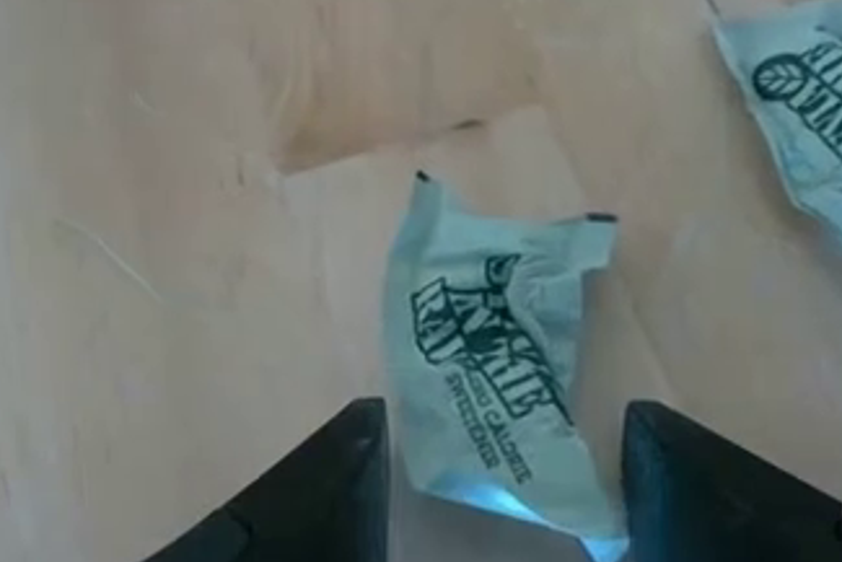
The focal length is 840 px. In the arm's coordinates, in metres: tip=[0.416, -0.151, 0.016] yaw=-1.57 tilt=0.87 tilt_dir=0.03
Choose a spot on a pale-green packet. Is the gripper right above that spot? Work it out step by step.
Pale-green packet: at (498, 356)
Spot straight below the gripper: (509, 436)
Gap right in the picture ≈ -0.001 m
Gap up in the picture ≈ 0.009 m
Picture right, in the arm's axes = (cos(yaw), sin(yaw)) = (cos(-1.57), sin(-1.57)) = (0.001, -1.000)
Picture up, in the arm's axes = (-sin(yaw), cos(yaw)) = (1.000, 0.001)
Move = gap right × picture right + gap up × picture up = -0.001 × (0.001, -1.000) + 0.009 × (1.000, 0.001) = (0.009, 0.001) m
Goal = tip + move = (0.416, -0.151) + (0.009, 0.001) = (0.425, -0.150) m
Distance to move = √(0.009² + 0.001²) = 0.009 m
Lined up (within 0.02 m)? 0.009 < 0.02, so yes
